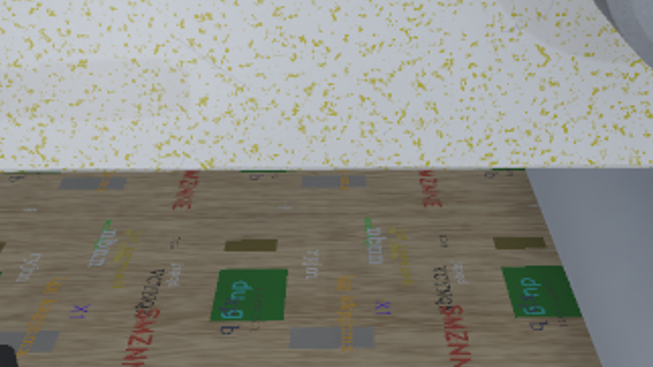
Depth estimate for the surface at x=568, y=353, please. Answer in cm. 57.1
Between the surface at x=17, y=333 and the surface at x=568, y=353, how far is it (cm)? 36.5
What is the depth value of the surface at x=374, y=232 (cm)? 70.1
Is the surface at x=86, y=3 at a shallower depth than the surface at x=552, y=264? yes
How distant is the surface at x=374, y=232 from the surface at x=29, y=234 (cm)? 27.2
Tell me the distance from the camera to the surface at x=29, y=234. Answer in cm. 70.7
